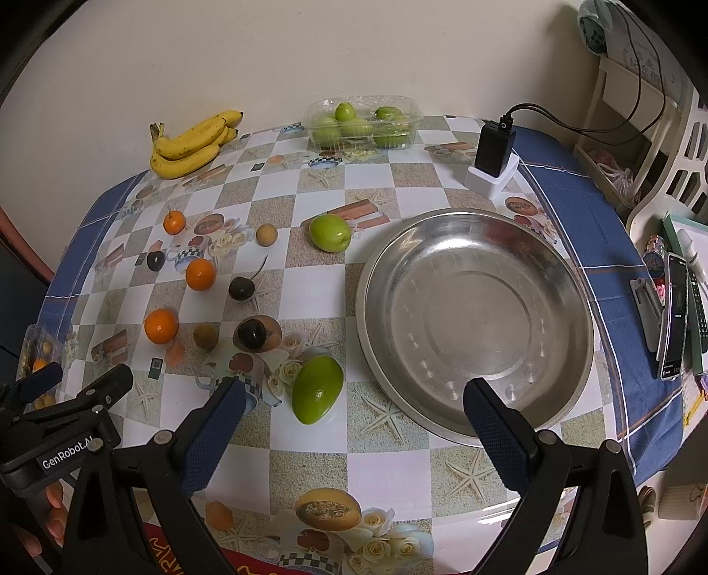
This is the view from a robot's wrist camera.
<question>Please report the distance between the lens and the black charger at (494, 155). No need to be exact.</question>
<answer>Depth: 27 cm.</answer>
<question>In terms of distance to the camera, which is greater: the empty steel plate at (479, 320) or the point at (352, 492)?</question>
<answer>The empty steel plate at (479, 320) is more distant.</answer>
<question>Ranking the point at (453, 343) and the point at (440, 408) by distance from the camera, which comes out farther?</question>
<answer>The point at (453, 343) is the more distant one.</answer>
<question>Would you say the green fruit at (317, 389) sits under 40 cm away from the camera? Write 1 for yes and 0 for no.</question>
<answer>1</answer>
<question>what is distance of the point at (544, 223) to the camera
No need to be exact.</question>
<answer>It's about 29 cm away.</answer>
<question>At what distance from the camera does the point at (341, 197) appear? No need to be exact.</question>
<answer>Approximately 33 cm.</answer>
